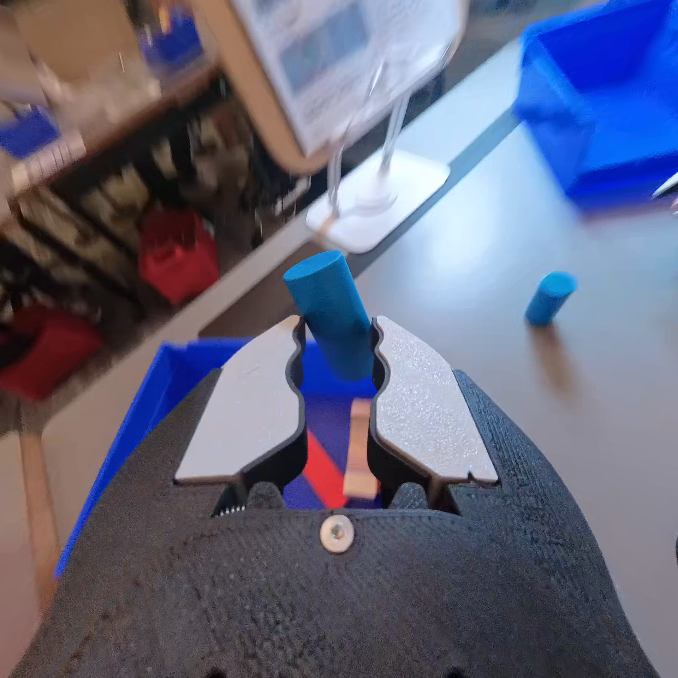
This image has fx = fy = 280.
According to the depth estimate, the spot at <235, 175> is two hundred thirteen centimetres from the camera.
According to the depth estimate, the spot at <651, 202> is thirty-eight centimetres from the camera.
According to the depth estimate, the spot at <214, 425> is seven centimetres from the camera.
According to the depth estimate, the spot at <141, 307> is one hundred sixty-seven centimetres from the camera.
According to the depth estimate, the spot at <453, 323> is thirty-six centimetres from the camera.
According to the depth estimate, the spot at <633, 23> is forty-four centimetres from the camera.
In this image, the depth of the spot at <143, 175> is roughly one hundred fifty-seven centimetres.
